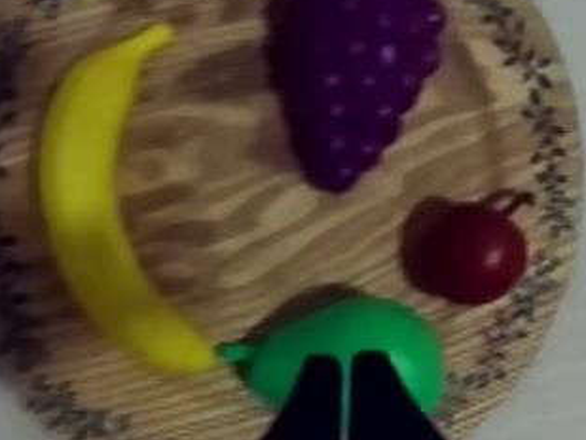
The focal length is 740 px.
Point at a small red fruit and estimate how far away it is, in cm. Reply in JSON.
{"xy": [473, 247], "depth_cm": 34.8}
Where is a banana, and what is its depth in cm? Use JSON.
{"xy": [124, 304], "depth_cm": 30.9}
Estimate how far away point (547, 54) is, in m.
0.39
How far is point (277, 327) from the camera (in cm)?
35.7
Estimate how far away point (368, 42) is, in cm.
32.8
